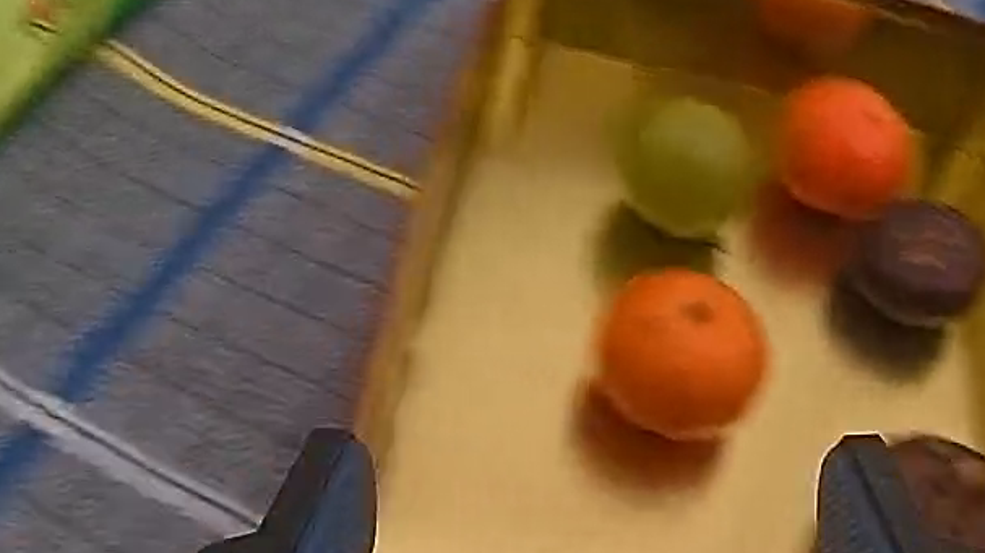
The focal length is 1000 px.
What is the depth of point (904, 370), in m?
0.257
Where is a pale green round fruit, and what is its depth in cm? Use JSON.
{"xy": [682, 161], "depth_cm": 25.7}
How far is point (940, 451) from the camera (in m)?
0.203
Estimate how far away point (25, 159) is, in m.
0.245
